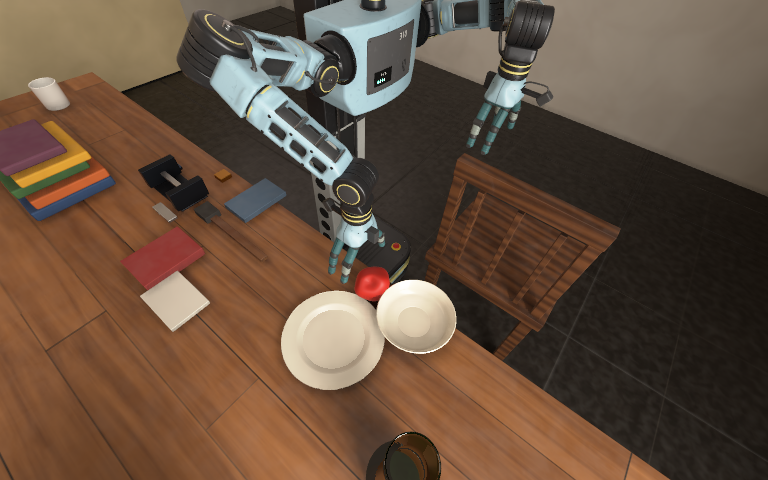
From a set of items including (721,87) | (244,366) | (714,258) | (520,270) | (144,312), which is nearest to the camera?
(244,366)

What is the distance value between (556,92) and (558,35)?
444mm

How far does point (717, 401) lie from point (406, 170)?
2060 millimetres

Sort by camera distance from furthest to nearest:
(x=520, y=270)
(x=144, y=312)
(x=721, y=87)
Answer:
1. (x=721, y=87)
2. (x=520, y=270)
3. (x=144, y=312)

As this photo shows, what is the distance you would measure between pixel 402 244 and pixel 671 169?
2.403 metres

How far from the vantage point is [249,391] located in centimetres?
72.1

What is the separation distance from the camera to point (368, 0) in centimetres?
81.8

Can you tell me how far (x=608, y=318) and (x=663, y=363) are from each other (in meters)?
0.292

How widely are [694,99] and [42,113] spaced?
3751 millimetres

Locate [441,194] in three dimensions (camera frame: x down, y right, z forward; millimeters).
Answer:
(-312, 395, 2315)

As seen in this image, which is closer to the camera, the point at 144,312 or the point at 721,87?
the point at 144,312

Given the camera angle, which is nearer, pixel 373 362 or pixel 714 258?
pixel 373 362

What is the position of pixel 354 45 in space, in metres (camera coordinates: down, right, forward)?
(-0.459, -0.070, 0.797)

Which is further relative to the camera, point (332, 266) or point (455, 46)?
point (455, 46)

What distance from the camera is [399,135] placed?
2.722 m

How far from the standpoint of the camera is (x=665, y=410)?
4.957 feet

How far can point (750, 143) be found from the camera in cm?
237.1

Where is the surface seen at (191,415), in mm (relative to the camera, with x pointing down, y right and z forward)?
(357, -392, 687)

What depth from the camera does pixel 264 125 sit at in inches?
21.42

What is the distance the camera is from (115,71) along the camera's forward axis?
2721mm

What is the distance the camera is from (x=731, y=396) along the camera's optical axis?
1.565 m

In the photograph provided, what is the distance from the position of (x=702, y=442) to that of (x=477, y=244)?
4.213 ft

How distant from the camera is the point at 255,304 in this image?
84.8cm
